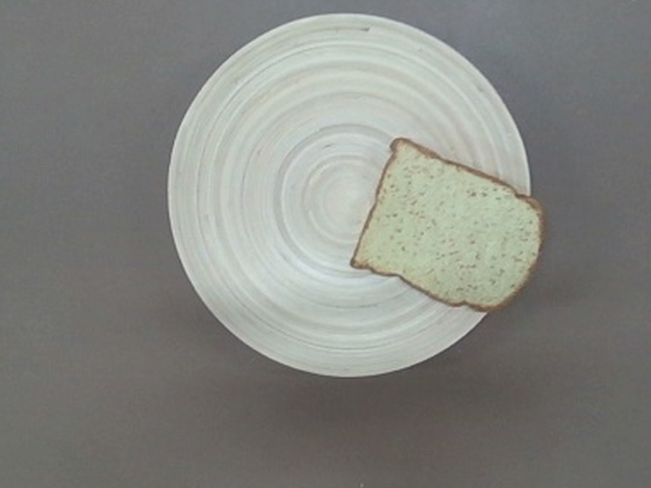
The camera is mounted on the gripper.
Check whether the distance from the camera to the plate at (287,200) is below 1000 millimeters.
Yes
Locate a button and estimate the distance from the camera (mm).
I can't find the button in this picture.
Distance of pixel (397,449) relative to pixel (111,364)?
About 283 millimeters apart.
